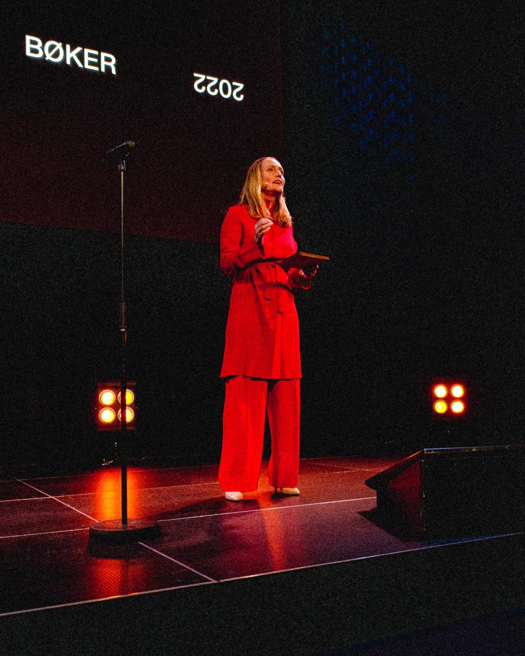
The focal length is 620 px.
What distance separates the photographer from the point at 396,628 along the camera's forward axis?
59.9 inches

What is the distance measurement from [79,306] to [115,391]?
24.4 inches

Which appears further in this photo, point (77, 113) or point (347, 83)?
point (347, 83)

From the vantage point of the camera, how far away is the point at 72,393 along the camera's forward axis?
12.1 ft

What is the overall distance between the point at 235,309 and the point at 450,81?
10.9ft

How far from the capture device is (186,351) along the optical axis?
3986 millimetres

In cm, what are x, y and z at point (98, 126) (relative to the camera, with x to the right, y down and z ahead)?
(-94, -116, 354)

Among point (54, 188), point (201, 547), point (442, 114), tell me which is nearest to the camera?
point (201, 547)

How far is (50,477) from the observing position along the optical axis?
134 inches

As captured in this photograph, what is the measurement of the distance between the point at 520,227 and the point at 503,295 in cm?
53

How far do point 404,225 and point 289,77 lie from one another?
53.3 inches

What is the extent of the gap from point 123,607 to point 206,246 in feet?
9.94

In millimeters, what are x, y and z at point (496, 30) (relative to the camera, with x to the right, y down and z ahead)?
(1818, -2316, 4816)

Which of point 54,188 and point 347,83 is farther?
point 347,83

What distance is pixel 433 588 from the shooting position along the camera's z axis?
1.64m

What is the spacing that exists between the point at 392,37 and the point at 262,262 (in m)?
3.04

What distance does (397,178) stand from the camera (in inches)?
183

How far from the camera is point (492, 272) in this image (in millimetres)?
4641

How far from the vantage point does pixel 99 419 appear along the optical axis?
3.22 metres

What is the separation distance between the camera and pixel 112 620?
1.23 m

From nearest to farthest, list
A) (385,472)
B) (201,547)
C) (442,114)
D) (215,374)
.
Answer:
(201,547)
(385,472)
(215,374)
(442,114)

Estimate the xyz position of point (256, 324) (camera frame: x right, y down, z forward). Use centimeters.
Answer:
(-3, -1, 252)

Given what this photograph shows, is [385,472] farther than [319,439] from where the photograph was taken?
No
